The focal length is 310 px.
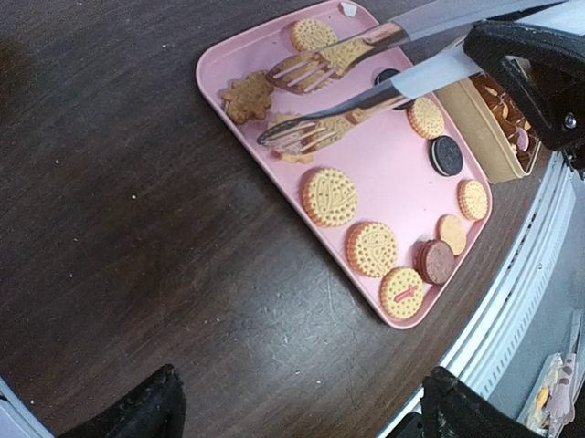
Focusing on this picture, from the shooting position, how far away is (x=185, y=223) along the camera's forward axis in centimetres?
21.3

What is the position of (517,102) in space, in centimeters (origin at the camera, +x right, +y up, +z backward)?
(9.3, 5.4, -10.2)

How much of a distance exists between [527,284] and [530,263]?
3.3cm

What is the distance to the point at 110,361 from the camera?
181 mm

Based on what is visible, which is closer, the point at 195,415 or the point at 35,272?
the point at 35,272

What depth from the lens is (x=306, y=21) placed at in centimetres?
25.4

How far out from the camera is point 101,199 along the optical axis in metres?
0.191

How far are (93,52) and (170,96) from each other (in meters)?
0.088

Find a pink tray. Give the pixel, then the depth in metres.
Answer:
(215, 67), 0.227 metres

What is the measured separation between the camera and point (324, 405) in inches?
9.38

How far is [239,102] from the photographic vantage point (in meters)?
0.222

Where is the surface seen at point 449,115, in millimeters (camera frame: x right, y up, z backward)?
(174, 133, -316)

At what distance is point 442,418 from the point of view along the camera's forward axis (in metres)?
0.076

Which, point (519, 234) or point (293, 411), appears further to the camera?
point (519, 234)

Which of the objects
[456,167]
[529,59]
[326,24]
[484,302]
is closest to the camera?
[529,59]

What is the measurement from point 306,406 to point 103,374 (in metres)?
0.166

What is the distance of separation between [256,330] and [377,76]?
0.267 meters

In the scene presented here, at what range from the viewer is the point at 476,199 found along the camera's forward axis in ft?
1.033
